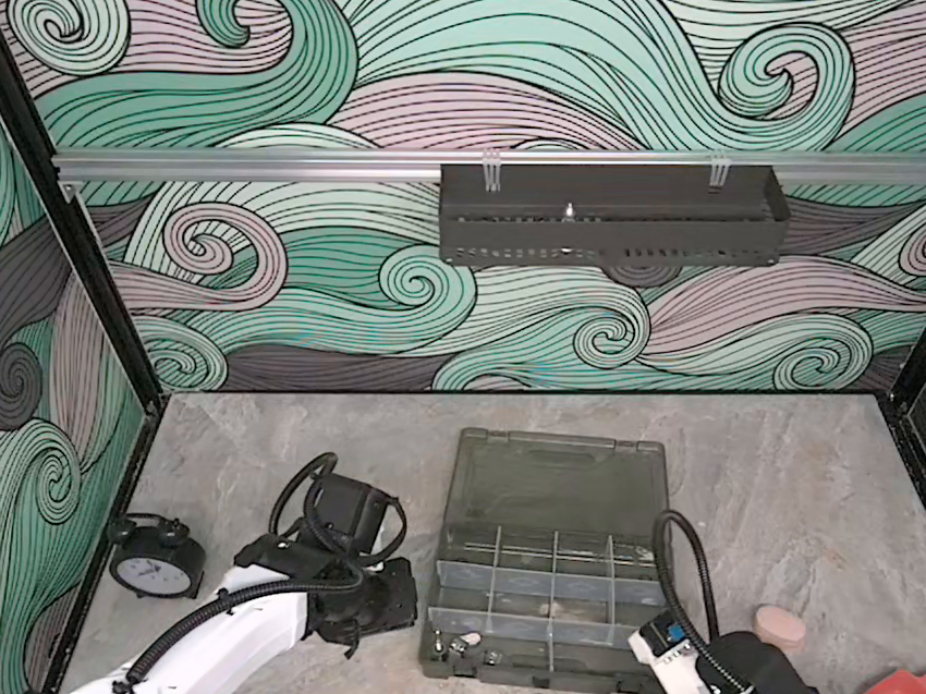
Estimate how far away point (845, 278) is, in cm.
112.6
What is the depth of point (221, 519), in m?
1.084
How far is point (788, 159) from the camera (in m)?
0.978
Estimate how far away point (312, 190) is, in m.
1.017
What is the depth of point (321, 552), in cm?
63.9
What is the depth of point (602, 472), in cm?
115.8
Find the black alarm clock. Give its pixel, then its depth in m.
(156, 557), 0.938 m
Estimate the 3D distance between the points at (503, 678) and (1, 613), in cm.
58.3
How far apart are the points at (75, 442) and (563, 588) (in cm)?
68.2
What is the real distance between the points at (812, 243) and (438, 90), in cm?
53.2
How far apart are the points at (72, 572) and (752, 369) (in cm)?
103.1
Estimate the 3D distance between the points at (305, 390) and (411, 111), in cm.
48.1
